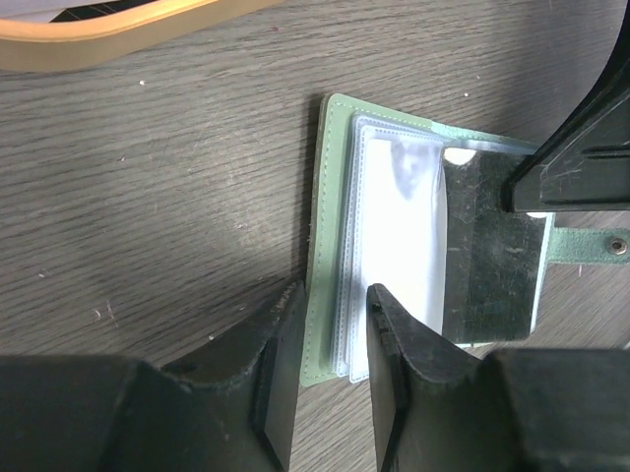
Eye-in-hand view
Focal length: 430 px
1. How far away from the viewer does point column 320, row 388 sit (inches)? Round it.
Roughly 6 inches.
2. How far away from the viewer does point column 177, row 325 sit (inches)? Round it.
Its depth is about 5 inches.
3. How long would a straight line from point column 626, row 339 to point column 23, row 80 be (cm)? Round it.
Around 43 centimetres, point to point.
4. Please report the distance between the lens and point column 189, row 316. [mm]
Looks like 132 millimetres.
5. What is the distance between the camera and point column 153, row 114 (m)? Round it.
Somewhere near 0.12 metres.
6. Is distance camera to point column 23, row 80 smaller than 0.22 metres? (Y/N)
Y
